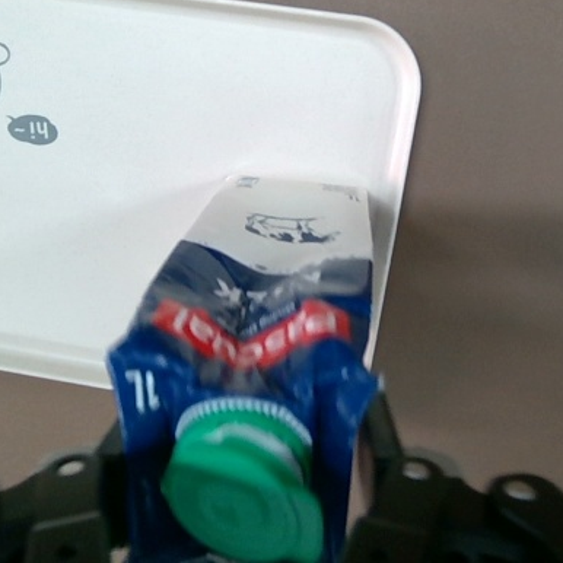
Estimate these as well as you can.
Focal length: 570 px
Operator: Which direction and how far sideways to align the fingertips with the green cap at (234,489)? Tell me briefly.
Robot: 2 mm left, roughly.
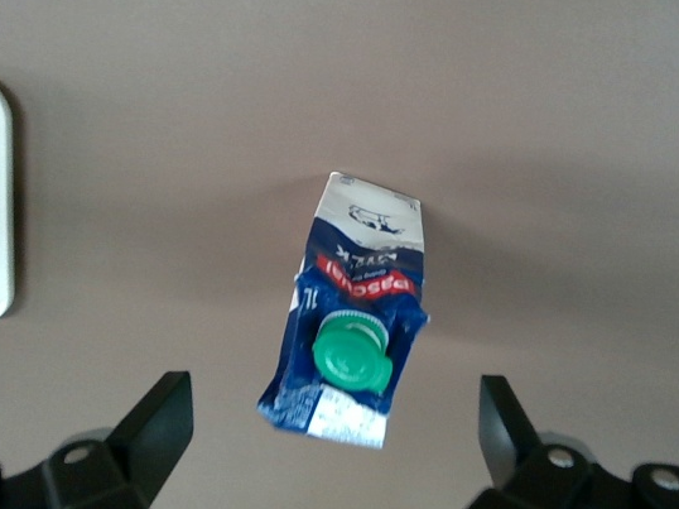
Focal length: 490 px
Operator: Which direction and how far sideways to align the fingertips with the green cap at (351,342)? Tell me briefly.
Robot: 2 mm right, roughly.
